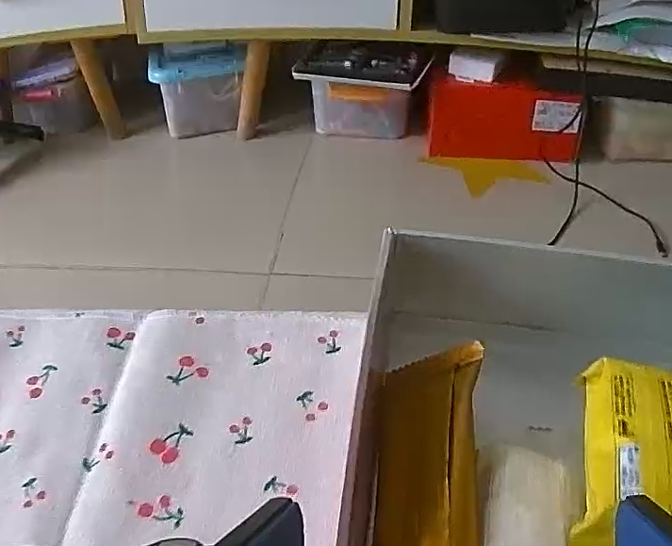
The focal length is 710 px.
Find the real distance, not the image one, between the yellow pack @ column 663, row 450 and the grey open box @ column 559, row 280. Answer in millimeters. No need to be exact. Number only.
98
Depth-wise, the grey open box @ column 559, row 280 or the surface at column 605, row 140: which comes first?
grey open box @ column 559, row 280
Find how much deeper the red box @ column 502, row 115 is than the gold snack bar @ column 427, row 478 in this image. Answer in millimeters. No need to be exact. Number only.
759
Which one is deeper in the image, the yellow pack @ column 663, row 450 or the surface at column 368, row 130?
surface at column 368, row 130
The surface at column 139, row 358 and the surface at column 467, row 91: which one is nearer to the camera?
surface at column 139, row 358
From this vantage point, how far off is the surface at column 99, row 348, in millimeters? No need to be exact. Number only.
302
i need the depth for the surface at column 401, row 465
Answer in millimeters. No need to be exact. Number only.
228
